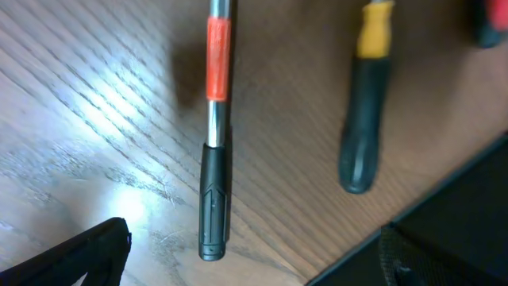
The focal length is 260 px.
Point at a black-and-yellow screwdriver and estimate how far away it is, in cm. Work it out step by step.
Pixel: (365, 103)
Endpoints: (350, 93), (384, 98)
Span in the image = √((384 − 350)² + (98 − 93)²) = 34 px
Actual span ≈ 1.7 cm
Distance from the camera = focal length × actual span / span in the image = 260 × 1.7 / 34 = 13.0 cm
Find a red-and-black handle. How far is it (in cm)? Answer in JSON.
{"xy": [214, 171], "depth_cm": 13.5}
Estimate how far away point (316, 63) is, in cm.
13.1
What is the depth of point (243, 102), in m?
0.134
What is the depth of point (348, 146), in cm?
14.1
